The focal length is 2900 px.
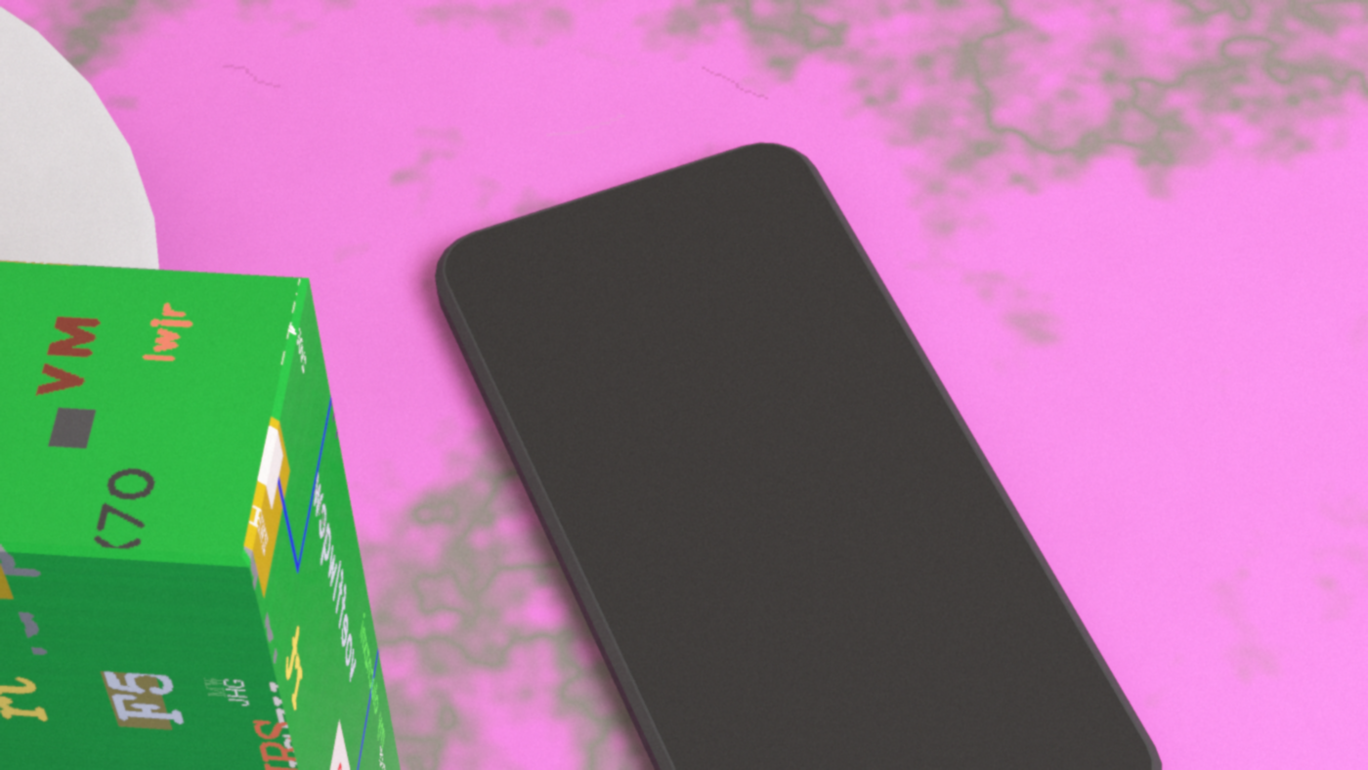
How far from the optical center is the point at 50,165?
540 mm

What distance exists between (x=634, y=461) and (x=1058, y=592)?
77 millimetres

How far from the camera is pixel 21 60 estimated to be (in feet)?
1.813

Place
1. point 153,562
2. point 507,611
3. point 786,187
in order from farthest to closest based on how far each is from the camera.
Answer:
point 786,187 → point 507,611 → point 153,562

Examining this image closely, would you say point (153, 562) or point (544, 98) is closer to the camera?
point (153, 562)

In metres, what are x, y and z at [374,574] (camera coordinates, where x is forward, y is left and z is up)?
(0.503, 0.054, -0.033)

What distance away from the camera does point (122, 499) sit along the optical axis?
12.15 inches

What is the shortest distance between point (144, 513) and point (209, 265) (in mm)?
243

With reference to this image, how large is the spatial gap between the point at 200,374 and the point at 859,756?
0.183 meters

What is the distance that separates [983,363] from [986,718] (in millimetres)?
80

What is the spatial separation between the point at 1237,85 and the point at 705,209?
112 mm

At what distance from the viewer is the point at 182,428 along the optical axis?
1.031 feet

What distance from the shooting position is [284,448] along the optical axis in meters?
0.319

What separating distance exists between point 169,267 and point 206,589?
0.804 ft

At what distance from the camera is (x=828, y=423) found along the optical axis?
511mm

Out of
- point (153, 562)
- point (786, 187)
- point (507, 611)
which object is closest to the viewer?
point (153, 562)

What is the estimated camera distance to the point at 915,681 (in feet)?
1.571

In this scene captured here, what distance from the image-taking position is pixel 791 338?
1.714ft

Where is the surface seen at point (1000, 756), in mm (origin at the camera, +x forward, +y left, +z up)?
(470, -51, -60)

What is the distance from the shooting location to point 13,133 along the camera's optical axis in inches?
21.50

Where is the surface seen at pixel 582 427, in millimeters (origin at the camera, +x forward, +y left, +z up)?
(511, 18, -7)

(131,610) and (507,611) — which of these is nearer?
(131,610)
